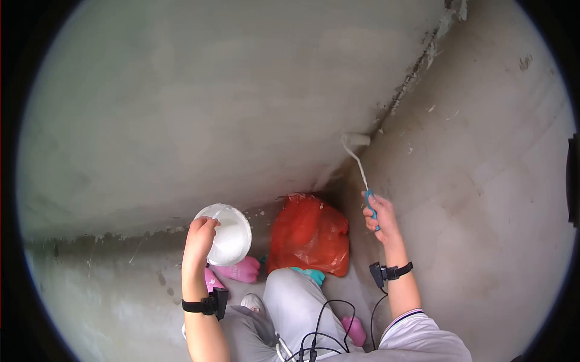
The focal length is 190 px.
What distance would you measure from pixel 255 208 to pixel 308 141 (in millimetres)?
514

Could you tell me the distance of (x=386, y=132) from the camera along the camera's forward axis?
0.525 meters

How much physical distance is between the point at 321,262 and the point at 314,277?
0.099 metres

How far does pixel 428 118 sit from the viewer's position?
1.183 ft

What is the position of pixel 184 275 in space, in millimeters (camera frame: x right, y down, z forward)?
(-208, 171, 255)

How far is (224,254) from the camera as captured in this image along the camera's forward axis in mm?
525

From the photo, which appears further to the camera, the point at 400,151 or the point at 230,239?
the point at 230,239

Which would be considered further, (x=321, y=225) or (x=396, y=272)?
(x=321, y=225)

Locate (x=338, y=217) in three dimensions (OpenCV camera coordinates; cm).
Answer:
(17.5, 16.3, 81.3)

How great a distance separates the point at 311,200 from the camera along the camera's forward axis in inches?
33.52

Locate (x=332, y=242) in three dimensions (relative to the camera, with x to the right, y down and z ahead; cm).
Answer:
(14.8, 27.4, 79.4)

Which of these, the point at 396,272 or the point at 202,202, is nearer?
the point at 396,272

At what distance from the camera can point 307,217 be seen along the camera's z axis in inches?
32.55

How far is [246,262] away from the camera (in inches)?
28.74

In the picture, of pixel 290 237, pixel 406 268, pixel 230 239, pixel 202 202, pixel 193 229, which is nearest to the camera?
pixel 193 229

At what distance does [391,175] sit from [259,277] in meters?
0.716

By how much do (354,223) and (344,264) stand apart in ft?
0.669

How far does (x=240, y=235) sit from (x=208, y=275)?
1.059 ft

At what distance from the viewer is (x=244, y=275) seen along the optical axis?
2.288 feet

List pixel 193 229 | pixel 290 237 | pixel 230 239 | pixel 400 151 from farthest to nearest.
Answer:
pixel 290 237, pixel 230 239, pixel 400 151, pixel 193 229

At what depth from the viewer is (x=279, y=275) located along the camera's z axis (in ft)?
1.873

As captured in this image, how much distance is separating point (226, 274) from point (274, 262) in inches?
8.98

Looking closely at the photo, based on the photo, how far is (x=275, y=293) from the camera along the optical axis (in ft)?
1.688
